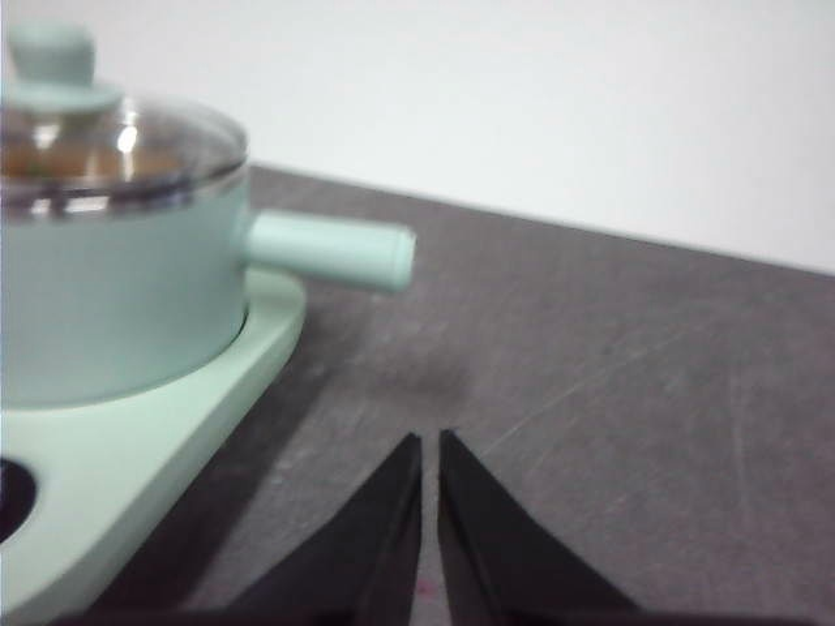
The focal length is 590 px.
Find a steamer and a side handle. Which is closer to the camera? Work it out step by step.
Steamer: at (119, 288), depth ~ 23.0 cm
Side handle: at (333, 252), depth ~ 27.3 cm
Comparison: 23.0 < 27.3
Closer to the camera: steamer
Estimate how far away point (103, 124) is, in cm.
24.8
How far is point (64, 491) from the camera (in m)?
0.20
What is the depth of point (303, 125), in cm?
71.9
